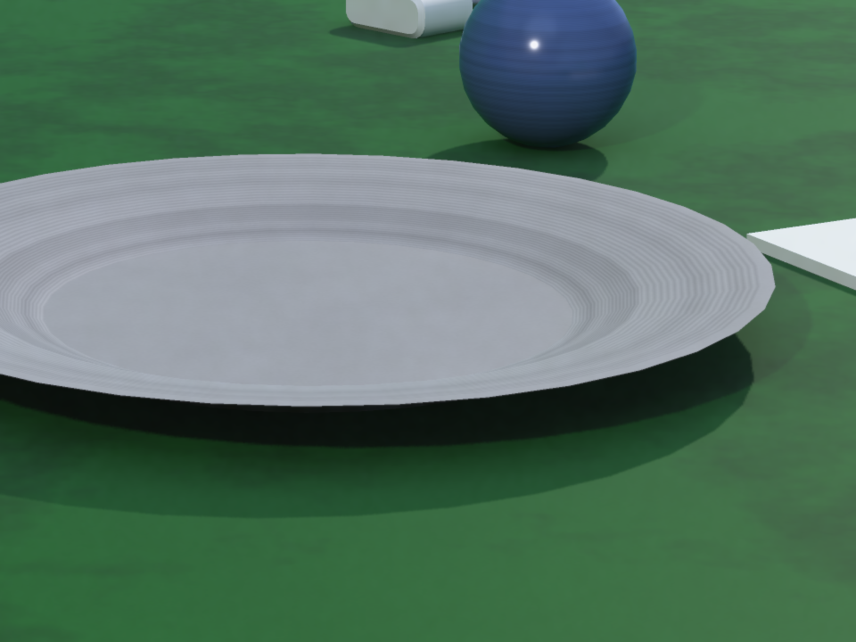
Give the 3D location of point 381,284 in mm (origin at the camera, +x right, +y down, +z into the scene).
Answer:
(-11, -9, 717)

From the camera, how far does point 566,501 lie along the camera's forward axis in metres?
0.587

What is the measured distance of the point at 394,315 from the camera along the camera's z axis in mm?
693

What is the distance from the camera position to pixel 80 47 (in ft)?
3.286

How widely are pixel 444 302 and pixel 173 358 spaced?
75 millimetres

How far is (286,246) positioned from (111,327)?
0.263ft

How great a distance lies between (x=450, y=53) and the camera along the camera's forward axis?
100.1cm

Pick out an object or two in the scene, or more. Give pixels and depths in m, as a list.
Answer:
- plate (354, 281): 0.720 m

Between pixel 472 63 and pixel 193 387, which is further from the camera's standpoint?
pixel 472 63

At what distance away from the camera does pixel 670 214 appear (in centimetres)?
74.2

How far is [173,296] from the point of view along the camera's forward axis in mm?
705

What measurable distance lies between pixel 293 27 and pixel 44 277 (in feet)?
1.127

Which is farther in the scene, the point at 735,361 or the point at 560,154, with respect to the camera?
the point at 560,154

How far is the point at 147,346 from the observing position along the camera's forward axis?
0.667m

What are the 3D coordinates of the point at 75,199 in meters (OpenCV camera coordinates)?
(-0.088, -0.030, 0.757)

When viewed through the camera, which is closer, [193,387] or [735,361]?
[193,387]

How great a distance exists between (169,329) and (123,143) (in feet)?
0.658

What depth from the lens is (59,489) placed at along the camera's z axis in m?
0.590
